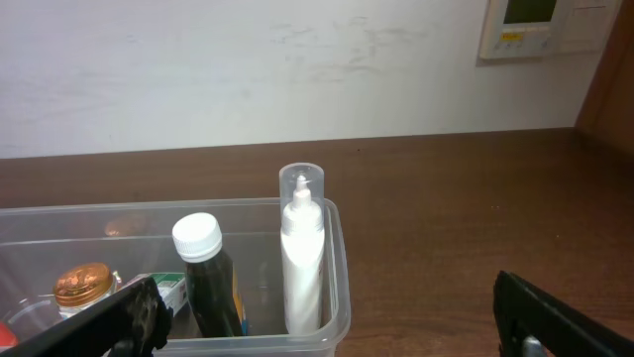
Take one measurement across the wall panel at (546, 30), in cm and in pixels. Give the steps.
Real size: about 22.8 cm
Opposite edges: (482, 30), (610, 30)
Size in the image = 610 - 482 = 128 px
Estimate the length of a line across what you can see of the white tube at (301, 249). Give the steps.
Real size: about 2.8 cm
Opposite edges: (281, 249), (323, 249)
Size in the image = 323 - 281 = 42 px
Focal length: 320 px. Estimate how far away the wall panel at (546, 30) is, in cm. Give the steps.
Distance from the camera = focal length * real size / size in the image = 320 * 22.8 / 128 = 57.0 cm
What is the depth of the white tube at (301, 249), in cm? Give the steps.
Distance from the camera = focal length * real size / size in the image = 320 * 2.8 / 42 = 21.3 cm
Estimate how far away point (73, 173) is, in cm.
54.2
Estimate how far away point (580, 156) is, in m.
0.532
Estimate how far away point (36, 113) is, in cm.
58.0
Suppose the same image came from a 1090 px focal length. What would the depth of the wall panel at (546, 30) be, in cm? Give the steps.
Distance from the camera = focal length * real size / size in the image = 1090 * 22.8 / 128 = 194.2 cm
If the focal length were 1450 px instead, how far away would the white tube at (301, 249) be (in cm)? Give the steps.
Distance from the camera = focal length * real size / size in the image = 1450 * 2.8 / 42 = 96.7 cm
